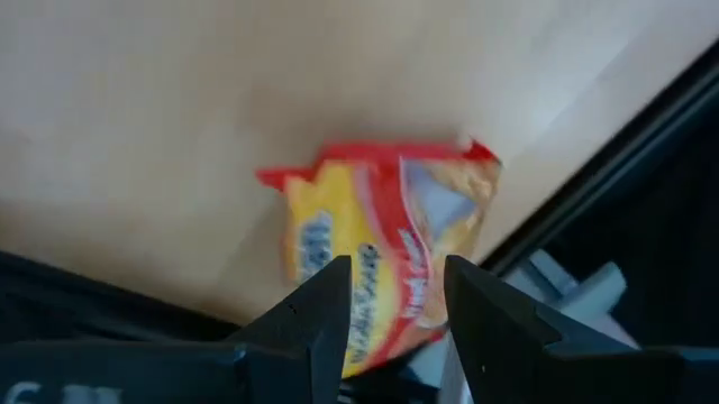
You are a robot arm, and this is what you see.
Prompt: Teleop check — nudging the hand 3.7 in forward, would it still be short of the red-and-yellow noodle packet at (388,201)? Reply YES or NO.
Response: NO.

